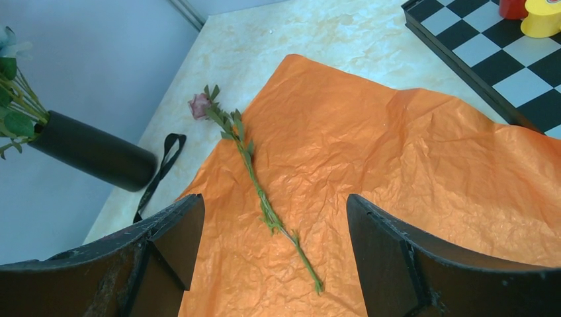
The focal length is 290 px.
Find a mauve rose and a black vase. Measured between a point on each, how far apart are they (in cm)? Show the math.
Mauve rose: at (199, 104), depth ≈ 59.3 cm
Black vase: at (118, 162), depth ≈ 57.1 cm
Offset across the image ≈ 19.9 cm
Depth offset = 59.3 − 57.1 = 2.2 cm
Straight-line distance = √(offset across the image² + depth offset²) = √(19.9² + 2.2²) = 20.0 cm
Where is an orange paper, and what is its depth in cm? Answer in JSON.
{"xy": [458, 172], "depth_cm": 31.0}
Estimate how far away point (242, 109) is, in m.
0.570
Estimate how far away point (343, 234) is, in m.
0.364
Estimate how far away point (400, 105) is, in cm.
38.1
